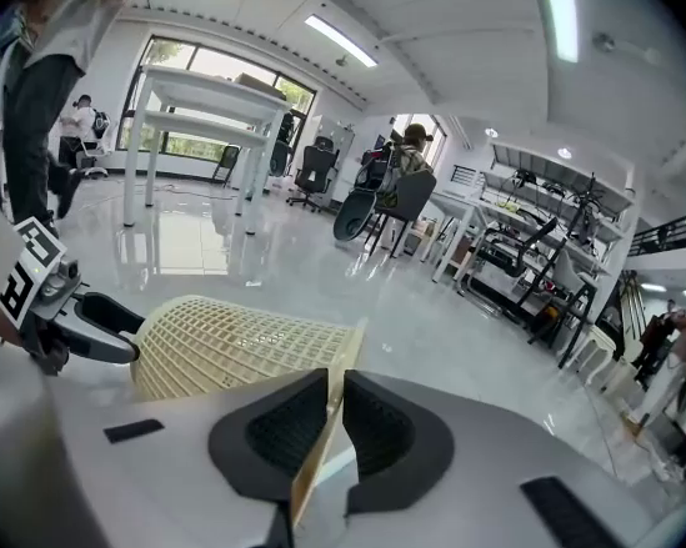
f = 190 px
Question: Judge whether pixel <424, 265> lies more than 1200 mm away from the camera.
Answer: yes

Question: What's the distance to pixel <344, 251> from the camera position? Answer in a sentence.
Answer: Pixel <344, 251> sits about 1501 mm away.

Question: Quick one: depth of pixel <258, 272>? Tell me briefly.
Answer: 725 mm.

